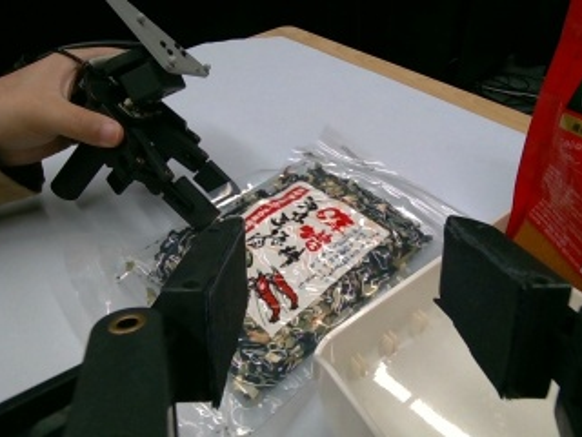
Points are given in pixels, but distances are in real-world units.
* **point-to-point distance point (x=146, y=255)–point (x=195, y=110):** 23.5 cm
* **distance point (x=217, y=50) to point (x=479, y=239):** 61.6 cm
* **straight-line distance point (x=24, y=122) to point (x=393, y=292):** 27.7 cm
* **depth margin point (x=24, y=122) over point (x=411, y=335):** 4.0 cm
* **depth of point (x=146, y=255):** 31.8 cm
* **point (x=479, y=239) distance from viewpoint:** 8.3 cm
